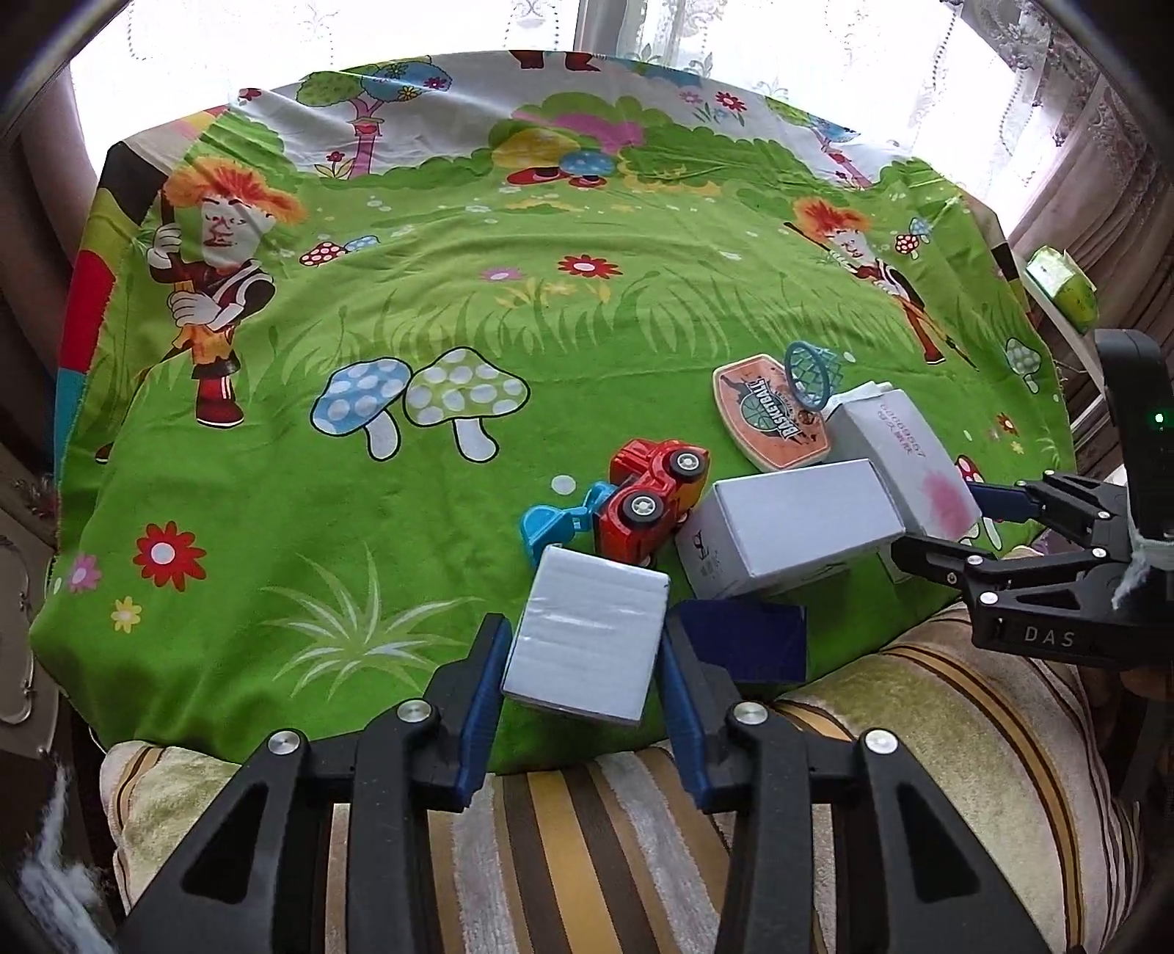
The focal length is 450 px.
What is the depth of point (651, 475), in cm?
15.7
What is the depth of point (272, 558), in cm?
14.3
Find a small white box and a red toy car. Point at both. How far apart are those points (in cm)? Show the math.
Small white box: pixel (588, 646), depth ≈ 10.5 cm
Red toy car: pixel (646, 500), depth ≈ 14.6 cm
Gap across the image ≈ 4.1 cm
Depth gap = 14.6 - 10.5 = 4.1 cm
Straight-line distance = √(gap across the image² + depth gap²) = √(4.1² + 4.1²) = 5.8 cm
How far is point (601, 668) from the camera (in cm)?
10.2
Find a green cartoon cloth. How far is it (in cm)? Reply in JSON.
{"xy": [367, 514], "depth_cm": 16.4}
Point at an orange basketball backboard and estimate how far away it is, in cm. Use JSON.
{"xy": [771, 419], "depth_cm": 20.2}
